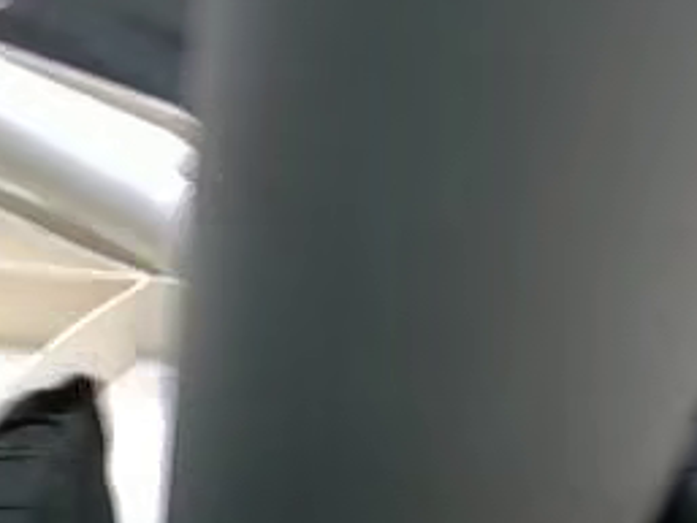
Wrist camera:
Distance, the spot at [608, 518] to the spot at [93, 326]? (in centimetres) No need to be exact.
30 centimetres
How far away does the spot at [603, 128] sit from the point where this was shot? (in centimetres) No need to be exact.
Close to 6 centimetres.
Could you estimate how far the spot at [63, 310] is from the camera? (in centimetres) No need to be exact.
Depth: 37 centimetres.
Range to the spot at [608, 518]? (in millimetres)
It's 68 millimetres away.
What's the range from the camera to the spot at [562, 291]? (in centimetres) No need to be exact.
Its depth is about 6 centimetres.
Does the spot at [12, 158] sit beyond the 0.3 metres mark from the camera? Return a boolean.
true
